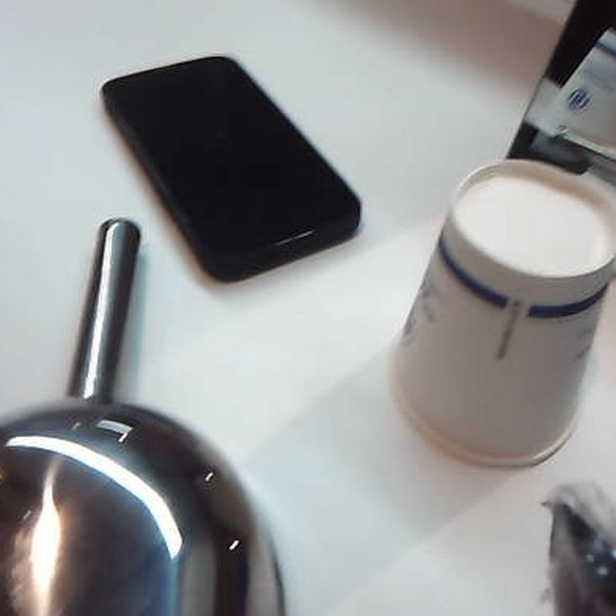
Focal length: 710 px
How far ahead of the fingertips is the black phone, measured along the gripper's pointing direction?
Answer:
Around 22.8 cm forward.
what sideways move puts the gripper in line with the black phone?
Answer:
It comes to 3.5 cm left.
